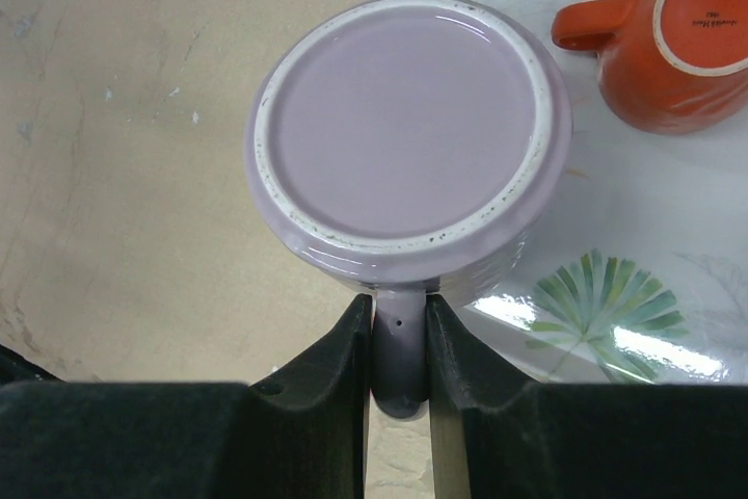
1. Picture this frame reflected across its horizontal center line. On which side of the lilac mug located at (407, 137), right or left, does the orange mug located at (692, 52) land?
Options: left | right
right
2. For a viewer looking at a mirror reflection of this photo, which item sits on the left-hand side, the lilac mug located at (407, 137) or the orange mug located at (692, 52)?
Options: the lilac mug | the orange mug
the orange mug
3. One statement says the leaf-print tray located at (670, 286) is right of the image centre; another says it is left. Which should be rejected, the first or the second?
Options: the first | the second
the second
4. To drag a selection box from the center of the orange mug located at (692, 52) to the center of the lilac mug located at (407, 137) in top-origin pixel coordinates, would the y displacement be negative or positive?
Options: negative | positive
positive
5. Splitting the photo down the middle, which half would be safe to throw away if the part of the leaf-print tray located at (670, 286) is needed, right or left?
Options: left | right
left
